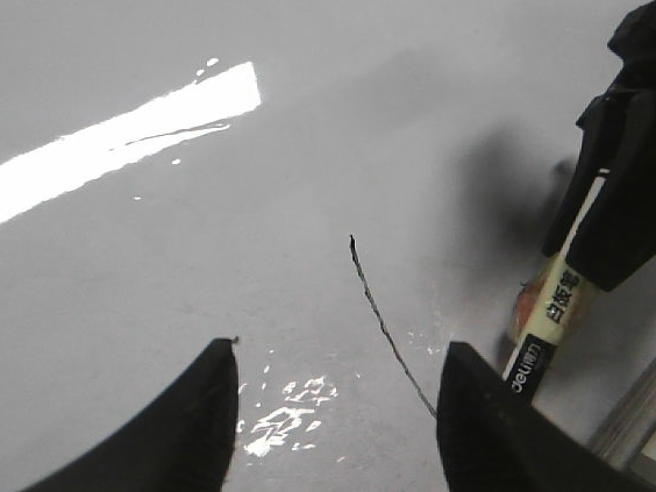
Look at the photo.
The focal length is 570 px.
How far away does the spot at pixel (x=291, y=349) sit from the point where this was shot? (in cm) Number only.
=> 23.5
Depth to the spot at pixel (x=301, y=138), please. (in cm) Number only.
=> 26.5
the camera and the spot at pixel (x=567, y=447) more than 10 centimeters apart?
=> Nope.
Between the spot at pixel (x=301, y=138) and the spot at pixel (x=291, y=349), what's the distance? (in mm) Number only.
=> 96
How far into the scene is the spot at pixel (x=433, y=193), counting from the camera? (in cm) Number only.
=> 28.1
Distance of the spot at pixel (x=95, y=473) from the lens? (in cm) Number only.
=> 7.1
